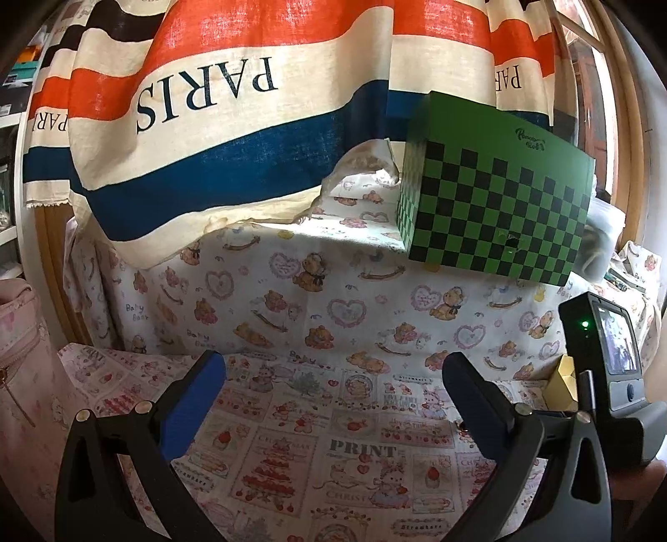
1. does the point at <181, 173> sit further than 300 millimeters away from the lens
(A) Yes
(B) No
(B) No
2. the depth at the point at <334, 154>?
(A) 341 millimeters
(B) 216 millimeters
(B) 216 millimeters
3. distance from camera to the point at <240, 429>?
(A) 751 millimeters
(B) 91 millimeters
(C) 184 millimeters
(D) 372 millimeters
(C) 184 millimeters
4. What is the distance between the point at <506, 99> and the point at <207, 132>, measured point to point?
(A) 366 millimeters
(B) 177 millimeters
(A) 366 millimeters
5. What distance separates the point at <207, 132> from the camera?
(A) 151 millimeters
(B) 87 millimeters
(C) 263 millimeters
(A) 151 millimeters
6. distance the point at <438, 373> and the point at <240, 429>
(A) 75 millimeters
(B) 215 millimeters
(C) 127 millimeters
(B) 215 millimeters
